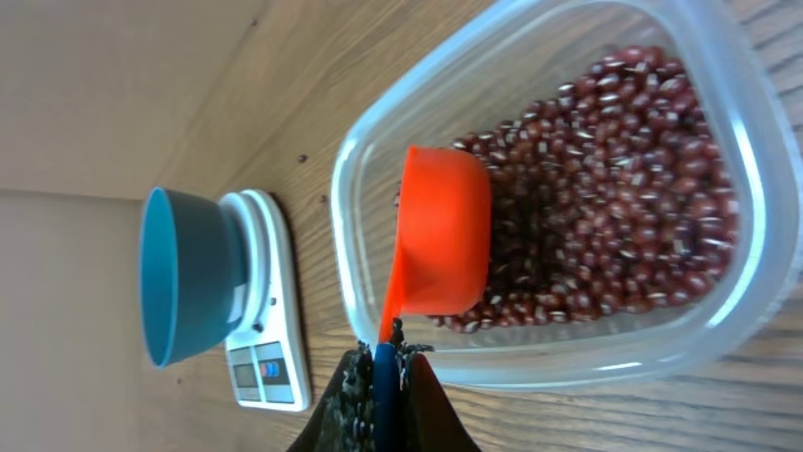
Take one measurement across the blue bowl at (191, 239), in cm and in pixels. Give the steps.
Real size ~ 13.9 cm
Edge pixels: (193, 196), (193, 354)
Apparent size = 354 - 196 = 158 px
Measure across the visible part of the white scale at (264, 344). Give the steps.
Real size ~ 20.9 cm
Edge pixels: (244, 191), (273, 408)
Apparent size = sqrt((273 - 244)**2 + (408 - 191)**2) = 219 px
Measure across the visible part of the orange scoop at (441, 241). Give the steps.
Real size ~ 5.9 cm
Edge pixels: (431, 314), (455, 151)
Apparent size = sqrt((455 - 431)**2 + (314 - 151)**2) = 165 px
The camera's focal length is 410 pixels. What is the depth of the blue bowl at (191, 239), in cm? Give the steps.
Depth = focal length * real size / apparent size = 410 * 13.9 / 158 = 36.1 cm
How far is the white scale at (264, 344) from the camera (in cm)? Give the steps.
Depth = focal length * real size / apparent size = 410 * 20.9 / 219 = 39.1 cm
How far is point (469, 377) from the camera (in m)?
0.138
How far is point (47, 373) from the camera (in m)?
0.884
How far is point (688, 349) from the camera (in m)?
0.091
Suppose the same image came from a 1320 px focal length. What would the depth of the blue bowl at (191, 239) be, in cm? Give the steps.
Depth = focal length * real size / apparent size = 1320 * 13.9 / 158 = 116.1 cm
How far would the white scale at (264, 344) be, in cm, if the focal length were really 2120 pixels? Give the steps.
Depth = focal length * real size / apparent size = 2120 * 20.9 / 219 = 202.3 cm
